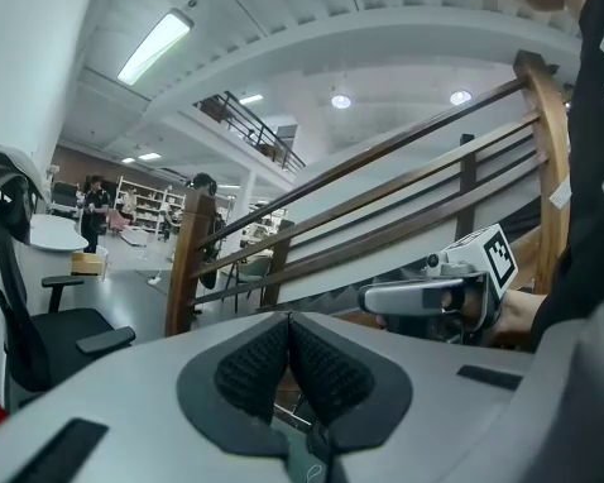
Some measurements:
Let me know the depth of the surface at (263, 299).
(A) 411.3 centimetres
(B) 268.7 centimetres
B
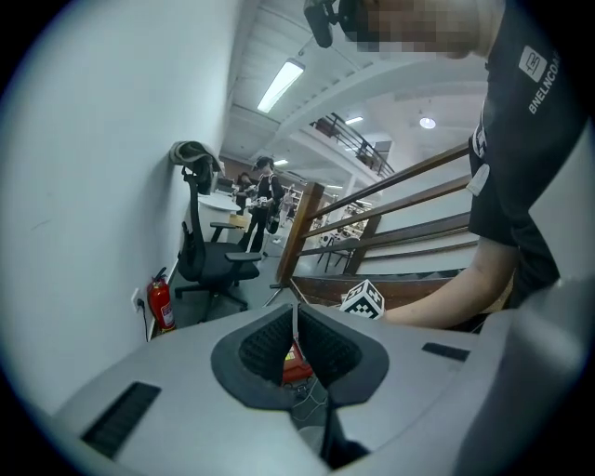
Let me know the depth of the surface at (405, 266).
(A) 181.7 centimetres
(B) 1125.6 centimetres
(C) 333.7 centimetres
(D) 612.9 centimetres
A
